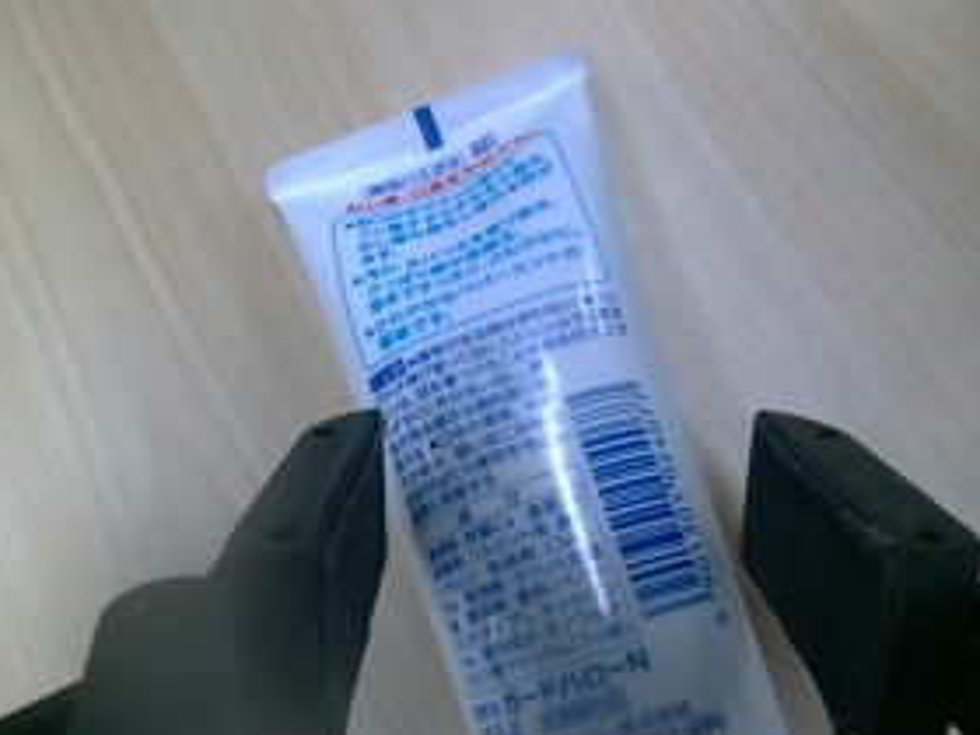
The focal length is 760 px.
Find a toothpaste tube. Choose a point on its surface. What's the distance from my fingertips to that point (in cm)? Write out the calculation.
Where the fingertips would meet: pixel (559, 463), depth ≈ 11.2 cm
Toothpaste tube: pixel (453, 218), depth ≈ 13.0 cm
Ahead = object depth - fingertip depth = 13.0 - 11.2 = 1.8 cm
Right of the fingertips ≈ -1.7 cm
Down from the fingertips ≈ -4.1 cm
Total distance = sqrt(ahead^2 + right^2 + down^2) = sqrt(1.8^2 + (-1.7)^2 + (-4.1)^2) = 4.8 cm
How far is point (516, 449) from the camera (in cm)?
10.7
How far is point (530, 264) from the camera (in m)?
0.12
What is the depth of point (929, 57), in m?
0.13
